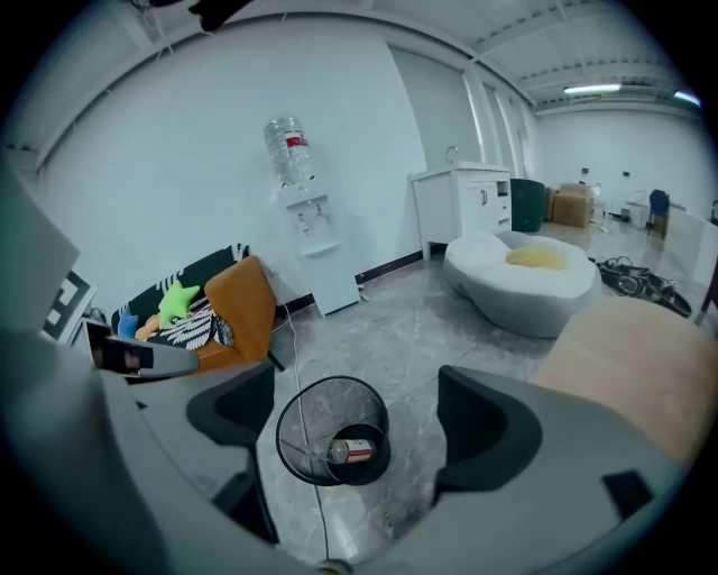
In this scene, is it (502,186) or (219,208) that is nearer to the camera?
(219,208)

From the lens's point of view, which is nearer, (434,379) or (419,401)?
(419,401)

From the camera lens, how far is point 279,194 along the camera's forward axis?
799 millimetres

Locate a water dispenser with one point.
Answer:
[309, 242]

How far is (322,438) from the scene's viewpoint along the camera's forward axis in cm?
37.8

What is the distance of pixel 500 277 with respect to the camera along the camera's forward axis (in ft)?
1.928

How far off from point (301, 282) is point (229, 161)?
1.012 m

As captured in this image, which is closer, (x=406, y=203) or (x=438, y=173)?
(x=438, y=173)

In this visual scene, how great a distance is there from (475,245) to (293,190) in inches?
45.25

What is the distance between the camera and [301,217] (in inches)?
34.67

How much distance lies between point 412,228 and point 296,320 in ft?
4.148

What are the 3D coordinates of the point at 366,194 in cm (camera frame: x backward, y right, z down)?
(-123.0, 7.2, -72.4)

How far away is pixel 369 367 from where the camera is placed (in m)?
0.678

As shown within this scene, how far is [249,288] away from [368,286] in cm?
88.7

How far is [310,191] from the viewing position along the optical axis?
33.09 inches

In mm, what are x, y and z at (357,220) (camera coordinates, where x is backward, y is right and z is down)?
(-1275, 2, -521)

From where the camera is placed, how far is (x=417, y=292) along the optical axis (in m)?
1.113

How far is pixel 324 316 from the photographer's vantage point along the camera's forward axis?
3.756 ft
